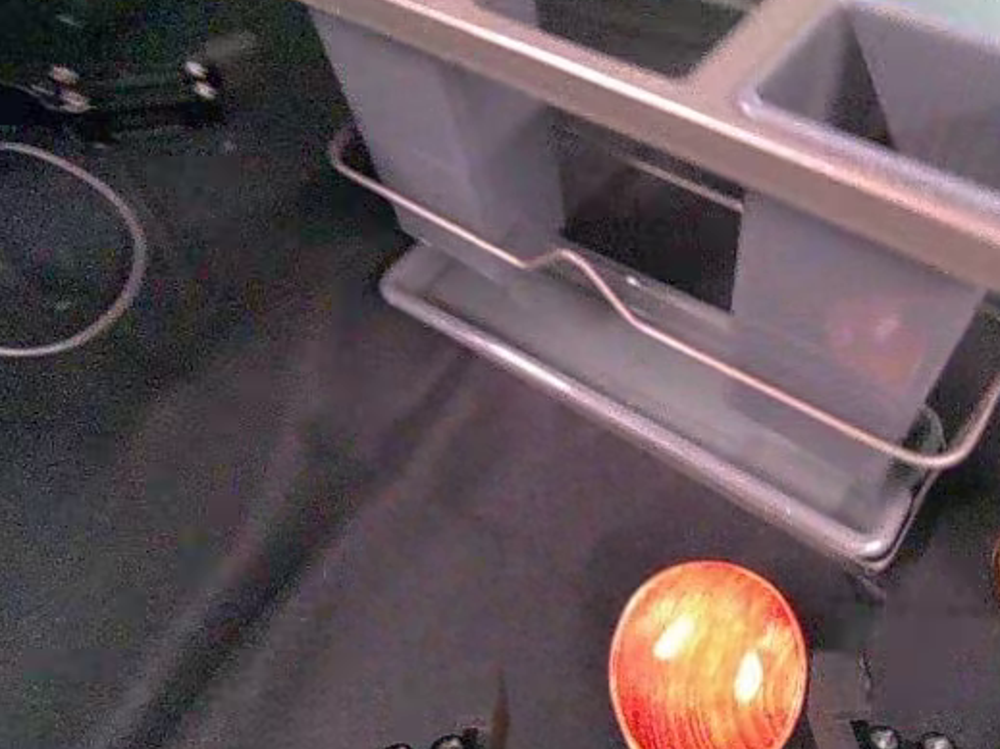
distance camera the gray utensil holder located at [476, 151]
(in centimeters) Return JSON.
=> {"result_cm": 24.4}
